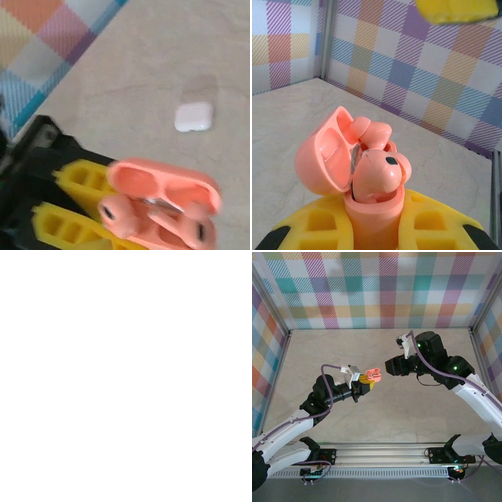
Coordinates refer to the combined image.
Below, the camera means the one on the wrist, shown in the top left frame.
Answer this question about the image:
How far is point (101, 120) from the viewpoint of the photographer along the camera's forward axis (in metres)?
0.626

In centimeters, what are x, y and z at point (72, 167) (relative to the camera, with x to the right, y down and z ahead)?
(-2.9, 2.5, 20.9)

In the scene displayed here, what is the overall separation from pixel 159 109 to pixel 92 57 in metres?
0.224

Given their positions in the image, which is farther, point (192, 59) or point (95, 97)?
point (95, 97)

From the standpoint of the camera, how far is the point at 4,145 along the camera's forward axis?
19.4 centimetres

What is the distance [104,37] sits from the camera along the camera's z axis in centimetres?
72.6

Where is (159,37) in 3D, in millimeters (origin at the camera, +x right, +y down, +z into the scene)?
(64, -160, 638)

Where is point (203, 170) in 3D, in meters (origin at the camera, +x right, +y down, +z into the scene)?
(0.109, 0.063, 0.475)

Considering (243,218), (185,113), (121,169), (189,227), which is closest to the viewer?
(189,227)

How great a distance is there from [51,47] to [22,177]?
1.936ft

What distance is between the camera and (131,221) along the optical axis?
0.175 meters

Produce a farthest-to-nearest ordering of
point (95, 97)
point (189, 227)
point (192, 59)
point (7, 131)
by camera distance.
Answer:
point (7, 131) > point (95, 97) > point (192, 59) > point (189, 227)

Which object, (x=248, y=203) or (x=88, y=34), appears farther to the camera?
(x=88, y=34)

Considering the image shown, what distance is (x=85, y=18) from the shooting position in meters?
0.773

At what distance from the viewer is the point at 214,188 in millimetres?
161

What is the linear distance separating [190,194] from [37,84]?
0.660m

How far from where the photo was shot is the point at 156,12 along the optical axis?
0.674 meters

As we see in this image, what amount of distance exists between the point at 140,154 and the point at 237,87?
17.9 centimetres

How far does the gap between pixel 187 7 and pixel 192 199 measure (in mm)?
536

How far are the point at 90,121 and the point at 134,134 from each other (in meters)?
0.103

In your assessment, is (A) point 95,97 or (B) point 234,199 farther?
(A) point 95,97

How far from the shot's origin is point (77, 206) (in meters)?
0.212

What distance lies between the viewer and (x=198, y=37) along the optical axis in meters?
0.586
